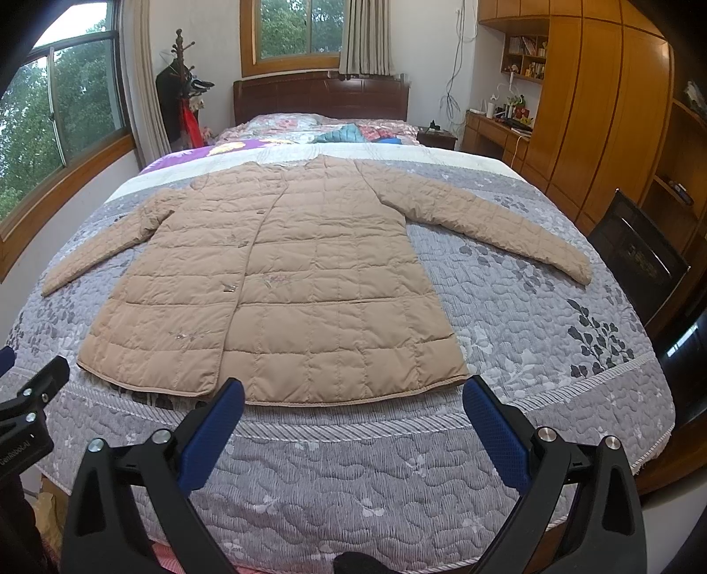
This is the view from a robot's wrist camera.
### distance camera the grey floral quilt at [553, 318]
Approximately 322 mm.

